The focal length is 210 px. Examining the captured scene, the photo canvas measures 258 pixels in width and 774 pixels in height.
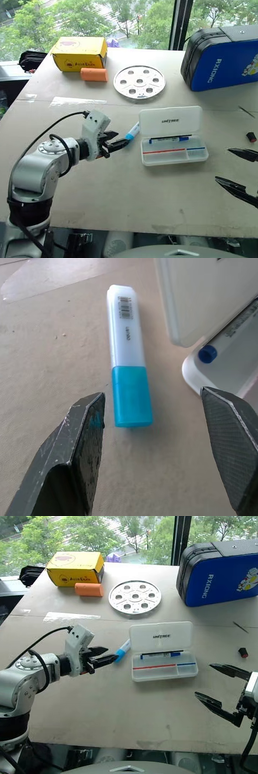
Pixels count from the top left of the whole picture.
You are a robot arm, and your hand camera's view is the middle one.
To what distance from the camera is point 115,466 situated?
4.44 inches

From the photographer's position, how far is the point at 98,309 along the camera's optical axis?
15.8cm

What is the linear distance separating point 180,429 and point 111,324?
0.086 m

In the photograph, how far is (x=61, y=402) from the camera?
4.81 inches

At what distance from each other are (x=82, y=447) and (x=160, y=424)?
0.232 feet

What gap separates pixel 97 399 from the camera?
0.092 meters

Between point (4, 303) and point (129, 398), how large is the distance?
4.28 inches

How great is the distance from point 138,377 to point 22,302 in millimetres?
98

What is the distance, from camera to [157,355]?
0.148 meters

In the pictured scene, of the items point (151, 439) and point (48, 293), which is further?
point (48, 293)

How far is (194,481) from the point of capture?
0.388 ft

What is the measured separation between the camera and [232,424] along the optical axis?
70 millimetres

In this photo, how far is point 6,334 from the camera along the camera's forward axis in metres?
0.136

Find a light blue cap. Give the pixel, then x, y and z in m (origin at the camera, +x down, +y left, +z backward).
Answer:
(126,379), at (-0.005, 0.002, -0.130)

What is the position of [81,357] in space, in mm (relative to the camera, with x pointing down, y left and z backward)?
(-19, 30, -138)

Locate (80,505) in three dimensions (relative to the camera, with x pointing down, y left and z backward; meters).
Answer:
(0.037, 0.015, -0.066)

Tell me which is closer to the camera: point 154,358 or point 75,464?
point 75,464

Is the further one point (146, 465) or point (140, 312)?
point (140, 312)
